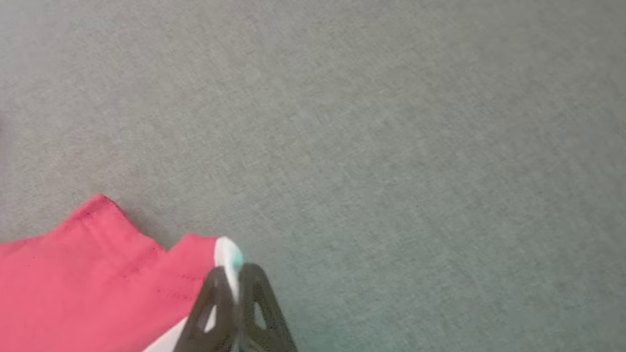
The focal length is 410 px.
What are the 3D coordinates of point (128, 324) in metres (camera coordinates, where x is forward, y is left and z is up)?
(0.155, 0.076, -0.062)

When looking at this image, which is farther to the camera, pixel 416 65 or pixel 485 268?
pixel 416 65

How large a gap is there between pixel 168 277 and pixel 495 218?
0.488ft

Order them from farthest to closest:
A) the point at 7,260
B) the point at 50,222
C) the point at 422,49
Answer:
the point at 422,49, the point at 50,222, the point at 7,260

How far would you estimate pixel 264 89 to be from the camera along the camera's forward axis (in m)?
0.24

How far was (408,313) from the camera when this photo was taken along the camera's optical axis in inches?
7.34

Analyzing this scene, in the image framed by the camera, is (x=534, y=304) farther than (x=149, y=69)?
No

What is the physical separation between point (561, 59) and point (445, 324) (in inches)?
5.84

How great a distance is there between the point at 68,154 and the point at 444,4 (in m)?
0.23

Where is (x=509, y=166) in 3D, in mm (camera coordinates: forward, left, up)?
(214, -90, 3)

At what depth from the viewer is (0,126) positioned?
0.25 meters

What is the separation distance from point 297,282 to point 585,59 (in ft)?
0.59

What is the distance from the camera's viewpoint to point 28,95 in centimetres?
26.0

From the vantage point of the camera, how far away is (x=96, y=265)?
17.3cm

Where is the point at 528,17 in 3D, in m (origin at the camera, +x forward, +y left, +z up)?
(0.256, -0.111, 0.082)

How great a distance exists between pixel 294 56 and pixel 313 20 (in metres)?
0.03

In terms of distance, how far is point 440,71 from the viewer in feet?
0.79

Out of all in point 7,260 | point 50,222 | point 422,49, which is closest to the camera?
point 7,260

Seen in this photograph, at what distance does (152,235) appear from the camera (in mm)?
204

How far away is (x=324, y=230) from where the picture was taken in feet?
0.67

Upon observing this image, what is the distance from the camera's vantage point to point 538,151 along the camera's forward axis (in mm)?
217

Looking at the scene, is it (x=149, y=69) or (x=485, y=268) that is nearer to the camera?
(x=485, y=268)

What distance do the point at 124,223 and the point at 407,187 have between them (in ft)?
0.45
